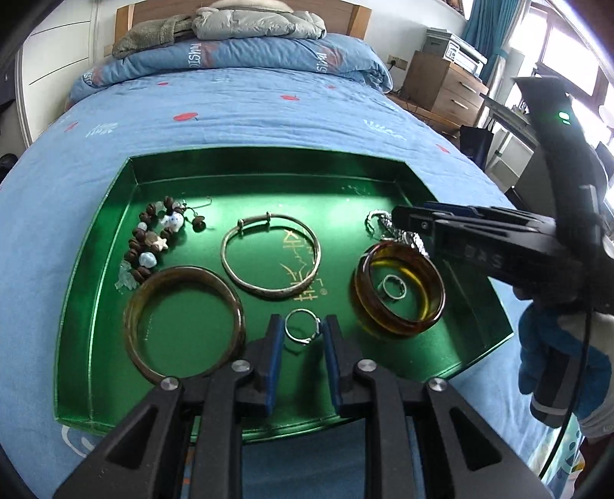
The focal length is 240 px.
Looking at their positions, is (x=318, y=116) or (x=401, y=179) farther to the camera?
(x=318, y=116)

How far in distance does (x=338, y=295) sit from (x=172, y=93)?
59.6cm

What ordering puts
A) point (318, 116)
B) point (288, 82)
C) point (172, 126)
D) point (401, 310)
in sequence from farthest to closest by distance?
1. point (288, 82)
2. point (318, 116)
3. point (172, 126)
4. point (401, 310)

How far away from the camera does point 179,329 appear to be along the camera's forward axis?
11.7 cm

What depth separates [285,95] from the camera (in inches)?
18.68

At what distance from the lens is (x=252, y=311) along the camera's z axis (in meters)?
0.136

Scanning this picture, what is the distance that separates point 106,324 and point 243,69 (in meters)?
0.948

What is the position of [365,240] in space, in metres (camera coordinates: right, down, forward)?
(0.050, -0.008, 0.195)

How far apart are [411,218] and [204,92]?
21.09 inches

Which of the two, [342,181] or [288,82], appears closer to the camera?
[342,181]

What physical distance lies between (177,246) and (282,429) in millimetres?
138

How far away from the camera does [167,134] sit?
0.860 ft

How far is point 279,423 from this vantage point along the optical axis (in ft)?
0.318

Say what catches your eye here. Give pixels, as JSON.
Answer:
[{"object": "brown bangle", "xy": [183, 322]}, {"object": "silver ring", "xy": [302, 326]}, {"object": "bead bracelet", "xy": [152, 241]}, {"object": "thin metal bangle", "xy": [270, 261]}, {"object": "amber bangle", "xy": [399, 291]}, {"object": "green tray", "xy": [95, 268]}]

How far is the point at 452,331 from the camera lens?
0.153 meters

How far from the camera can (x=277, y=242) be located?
0.567ft

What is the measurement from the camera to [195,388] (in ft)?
0.207

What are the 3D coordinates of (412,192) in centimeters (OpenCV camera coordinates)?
(11.8, -6.4, 24.1)
